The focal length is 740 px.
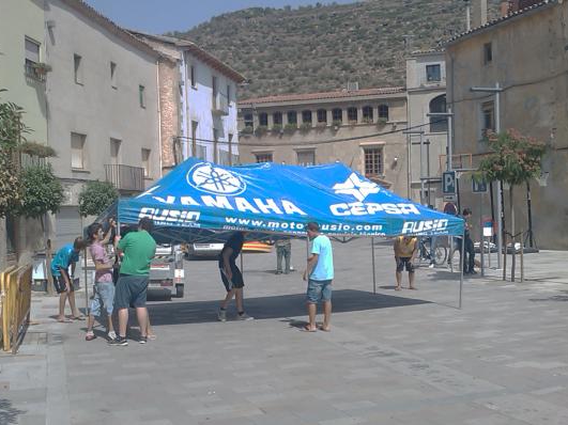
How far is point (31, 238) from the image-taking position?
2791 cm

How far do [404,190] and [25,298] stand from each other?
48.7 metres

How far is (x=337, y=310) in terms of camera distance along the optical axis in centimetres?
1394

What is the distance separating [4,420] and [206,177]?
22.0 feet

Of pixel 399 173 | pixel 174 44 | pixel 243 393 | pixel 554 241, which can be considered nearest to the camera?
pixel 243 393

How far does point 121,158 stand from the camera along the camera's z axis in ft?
114

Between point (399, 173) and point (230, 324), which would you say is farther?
point (399, 173)

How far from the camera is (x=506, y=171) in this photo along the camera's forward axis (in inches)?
703

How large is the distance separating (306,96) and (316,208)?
49.1 meters

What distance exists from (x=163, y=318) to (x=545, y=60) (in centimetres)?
2207

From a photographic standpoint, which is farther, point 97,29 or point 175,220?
point 97,29

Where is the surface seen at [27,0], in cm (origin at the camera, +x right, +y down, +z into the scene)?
(-912, -754, 2633)

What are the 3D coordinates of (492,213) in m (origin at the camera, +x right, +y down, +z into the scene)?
(8.19, 0.02, 29.24)

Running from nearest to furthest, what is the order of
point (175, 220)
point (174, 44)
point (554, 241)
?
1. point (175, 220)
2. point (554, 241)
3. point (174, 44)

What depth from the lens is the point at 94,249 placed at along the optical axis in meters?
11.4

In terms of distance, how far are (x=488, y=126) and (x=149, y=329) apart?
26.1m

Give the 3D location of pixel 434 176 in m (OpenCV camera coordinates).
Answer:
(10.99, -2.61, 54.23)

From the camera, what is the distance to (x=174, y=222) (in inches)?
457

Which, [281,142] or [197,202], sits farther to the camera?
[281,142]

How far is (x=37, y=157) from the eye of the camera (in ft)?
82.9

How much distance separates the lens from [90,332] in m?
11.0

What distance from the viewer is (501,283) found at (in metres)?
17.8

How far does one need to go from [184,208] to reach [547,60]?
72.8 ft
